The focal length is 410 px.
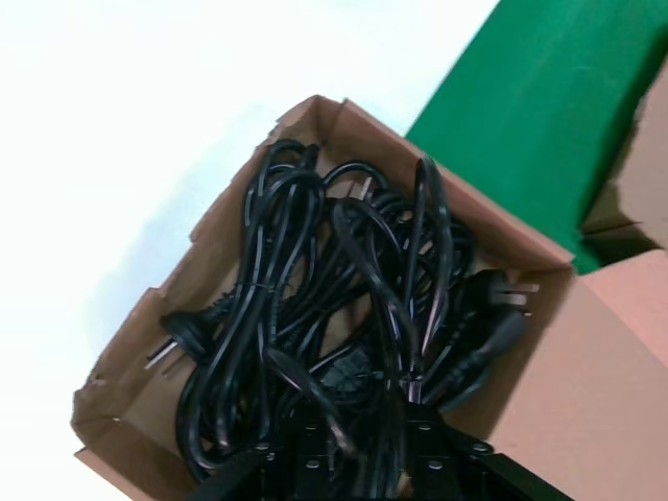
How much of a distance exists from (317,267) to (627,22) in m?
0.365

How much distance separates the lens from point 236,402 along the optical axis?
0.214 m

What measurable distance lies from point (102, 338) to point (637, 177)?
378 millimetres

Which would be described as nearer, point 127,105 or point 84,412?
point 84,412

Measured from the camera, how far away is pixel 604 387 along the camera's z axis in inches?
10.50

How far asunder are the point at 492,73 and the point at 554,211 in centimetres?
12.3

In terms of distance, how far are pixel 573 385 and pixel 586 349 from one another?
2.5 centimetres

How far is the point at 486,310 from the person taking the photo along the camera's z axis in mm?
259

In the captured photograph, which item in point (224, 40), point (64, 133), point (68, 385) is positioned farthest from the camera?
point (224, 40)

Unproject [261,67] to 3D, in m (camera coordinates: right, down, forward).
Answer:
(-0.055, -0.138, 0.302)

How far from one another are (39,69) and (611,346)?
427 mm

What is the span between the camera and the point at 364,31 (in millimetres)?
321

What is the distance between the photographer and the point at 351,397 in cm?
22.5

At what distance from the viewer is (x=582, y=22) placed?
0.355 meters

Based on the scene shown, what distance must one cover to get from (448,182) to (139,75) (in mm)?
225

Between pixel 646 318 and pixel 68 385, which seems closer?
pixel 68 385

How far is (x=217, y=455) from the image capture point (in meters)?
0.210

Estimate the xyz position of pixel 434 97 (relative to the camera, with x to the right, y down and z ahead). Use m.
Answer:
(0.077, -0.122, 0.319)

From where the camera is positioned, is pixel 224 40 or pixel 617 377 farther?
pixel 224 40

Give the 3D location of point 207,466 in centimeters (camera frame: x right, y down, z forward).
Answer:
(-6.6, 10.9, 20.8)

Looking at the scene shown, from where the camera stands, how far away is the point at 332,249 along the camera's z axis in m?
0.266

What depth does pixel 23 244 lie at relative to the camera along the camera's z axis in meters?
0.257

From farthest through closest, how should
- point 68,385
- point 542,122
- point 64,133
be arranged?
point 542,122 > point 64,133 > point 68,385
